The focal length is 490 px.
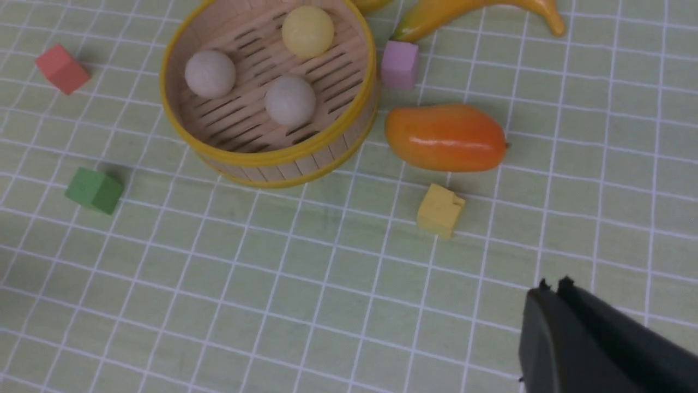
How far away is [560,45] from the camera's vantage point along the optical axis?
0.54m

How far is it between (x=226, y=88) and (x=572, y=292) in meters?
0.47

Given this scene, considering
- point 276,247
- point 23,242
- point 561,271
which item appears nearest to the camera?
point 561,271

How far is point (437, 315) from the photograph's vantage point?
456mm

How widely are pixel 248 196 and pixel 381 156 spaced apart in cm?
14.7

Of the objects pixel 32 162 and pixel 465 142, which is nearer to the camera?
pixel 465 142

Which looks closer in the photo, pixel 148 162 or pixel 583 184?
pixel 583 184

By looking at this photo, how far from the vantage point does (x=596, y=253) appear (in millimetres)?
456

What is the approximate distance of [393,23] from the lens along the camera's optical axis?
1.883 ft

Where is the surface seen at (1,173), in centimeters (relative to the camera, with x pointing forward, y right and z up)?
(57.6, -41.6, 3.7)

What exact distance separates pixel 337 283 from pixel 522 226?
0.609ft

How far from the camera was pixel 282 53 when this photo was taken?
544 millimetres

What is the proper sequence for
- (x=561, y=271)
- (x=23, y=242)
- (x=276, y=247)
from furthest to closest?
1. (x=23, y=242)
2. (x=276, y=247)
3. (x=561, y=271)

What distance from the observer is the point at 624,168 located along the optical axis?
18.91 inches

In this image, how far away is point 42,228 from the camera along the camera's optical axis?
0.54 meters

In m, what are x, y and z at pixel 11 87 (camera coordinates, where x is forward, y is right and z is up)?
(0.618, -0.435, 0.148)

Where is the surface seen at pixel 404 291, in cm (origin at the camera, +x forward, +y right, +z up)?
(46.7, 4.3, -8.2)

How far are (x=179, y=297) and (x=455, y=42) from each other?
40.2 cm

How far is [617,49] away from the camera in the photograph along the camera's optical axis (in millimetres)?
525

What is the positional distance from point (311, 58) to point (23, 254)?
0.38 meters

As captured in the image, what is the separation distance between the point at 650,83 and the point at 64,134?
64.8 cm

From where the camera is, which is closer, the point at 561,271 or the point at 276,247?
the point at 561,271

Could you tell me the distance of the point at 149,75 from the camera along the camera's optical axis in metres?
0.59
